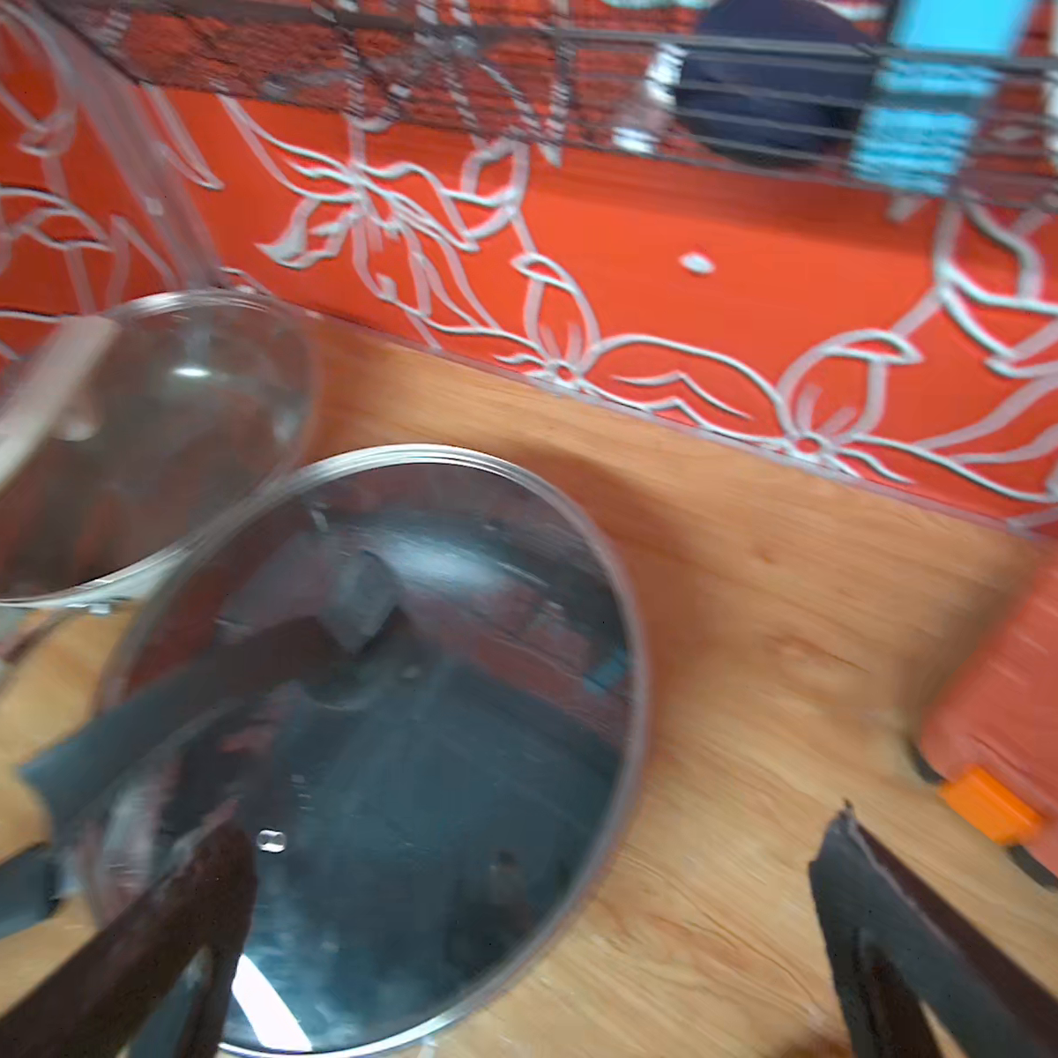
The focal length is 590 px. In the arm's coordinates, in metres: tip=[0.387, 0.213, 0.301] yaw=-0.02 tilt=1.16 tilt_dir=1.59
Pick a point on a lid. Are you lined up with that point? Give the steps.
Lid: pixel (428, 784)
Going straight down, the gripper lands at: (588, 988)
Gap right in the picture: about -0.073 m
Gap up in the picture: about 0.071 m
Picture right, in the arm's axes = (cos(yaw), sin(yaw)) = (cos(-0.02), sin(-0.02)) = (1.000, -0.020)
Picture up, in the arm's axes = (-sin(yaw), cos(yaw)) = (0.020, 1.000)
Move = gap right * picture right + gap up * picture up = -0.073 * (1.000, -0.020) + 0.071 * (0.020, 1.000) = (-0.072, 0.072) m
New position = tip + move = (0.387, 0.213) + (-0.072, 0.072) = (0.315, 0.285) m
Distance to move = sqrt((-0.072)^2 + 0.072^2) = 0.102 m
Lined up (within 0.02 m)? 0.102 >= 0.02, so no
